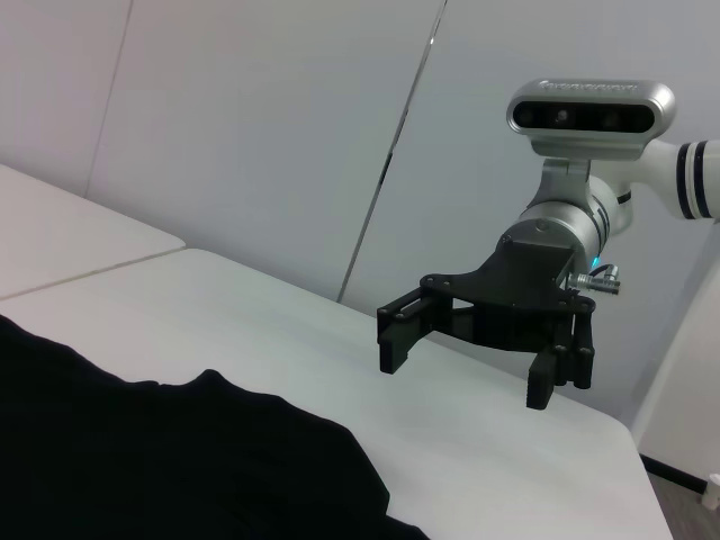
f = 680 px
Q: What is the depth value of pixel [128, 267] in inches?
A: 29.7
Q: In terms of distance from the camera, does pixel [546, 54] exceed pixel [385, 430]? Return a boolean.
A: True
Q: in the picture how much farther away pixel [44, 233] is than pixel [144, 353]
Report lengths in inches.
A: 7.7
